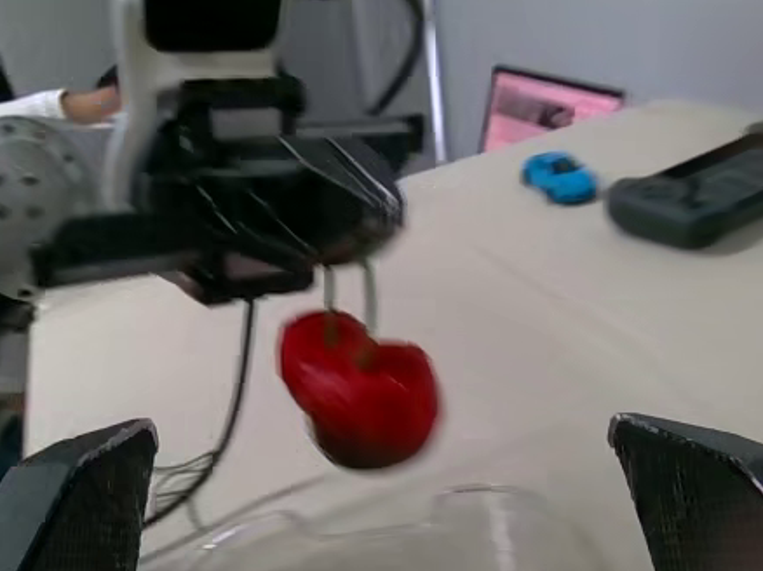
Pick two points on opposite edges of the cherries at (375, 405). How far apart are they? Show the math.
Physical span ≈ 3.8 cm
Edges: (315, 312), (409, 458)
Span in pixels = √((409 − 315)² + (458 − 312)²) = 174 px
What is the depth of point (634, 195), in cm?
51.8
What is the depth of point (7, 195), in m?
0.248
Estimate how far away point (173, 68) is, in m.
0.195
